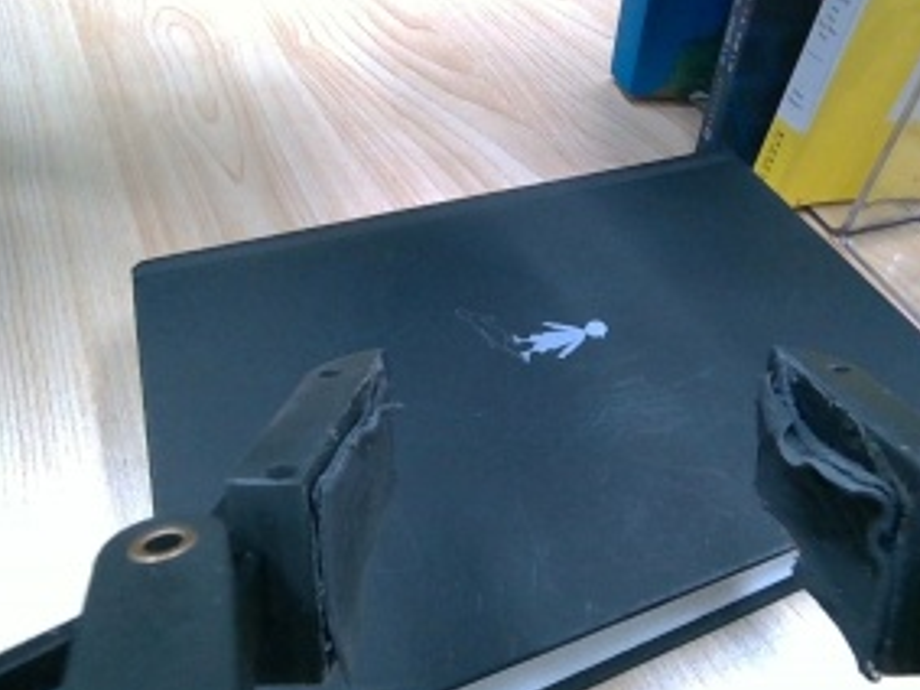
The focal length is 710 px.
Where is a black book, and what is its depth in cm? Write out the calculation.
Location: (573, 307)
Endpoints: (536, 188), (629, 661)
Span in the image = √((629 - 536)² + (661 - 188)²) = 482 px
True span ≈ 14.7 cm
Distance from the camera = focal length × true span / span in the image = 710 × 14.7 / 482 = 21.7 cm
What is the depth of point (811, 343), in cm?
20.0
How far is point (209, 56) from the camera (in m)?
0.357
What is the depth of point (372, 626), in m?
0.141
